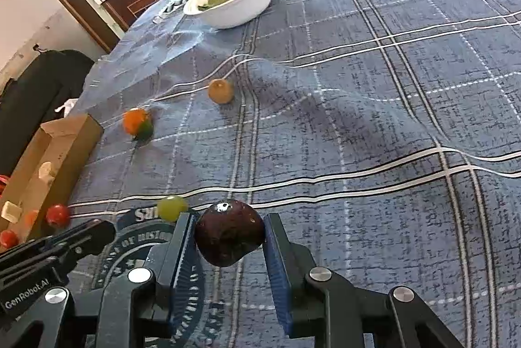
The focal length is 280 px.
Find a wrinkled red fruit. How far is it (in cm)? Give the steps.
Pixel: (228, 231)
Edge pixels: (211, 206), (244, 255)
Size in pixels = √((244 − 211)² + (255 − 206)²) = 59 px
True size ≈ 2.5 cm
Depth = focal length × true size ÷ size in pixels = 280 × 2.5 ÷ 59 = 11.9 cm
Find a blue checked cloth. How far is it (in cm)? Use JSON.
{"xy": [404, 38], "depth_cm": 21.9}
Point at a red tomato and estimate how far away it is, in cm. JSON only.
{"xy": [57, 215], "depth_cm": 30.3}
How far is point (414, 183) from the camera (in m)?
0.142
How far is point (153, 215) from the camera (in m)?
0.246
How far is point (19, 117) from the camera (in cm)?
111.3
